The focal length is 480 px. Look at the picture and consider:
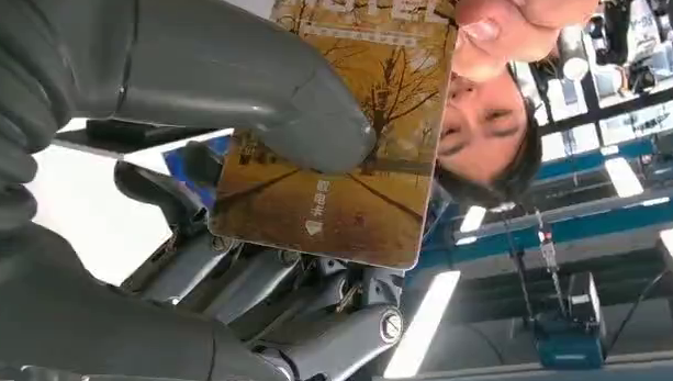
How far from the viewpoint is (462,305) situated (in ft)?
10.86

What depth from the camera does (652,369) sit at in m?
1.85

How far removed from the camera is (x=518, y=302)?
3122mm

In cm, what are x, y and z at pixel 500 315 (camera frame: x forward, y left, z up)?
(313.6, -111.8, -85.4)

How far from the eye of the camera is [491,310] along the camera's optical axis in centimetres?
318.2

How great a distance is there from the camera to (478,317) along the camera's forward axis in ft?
10.47

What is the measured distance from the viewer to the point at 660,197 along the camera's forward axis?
336.0 cm

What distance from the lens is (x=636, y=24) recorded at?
11.644ft

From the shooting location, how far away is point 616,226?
3547 millimetres

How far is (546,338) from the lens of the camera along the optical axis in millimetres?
1901
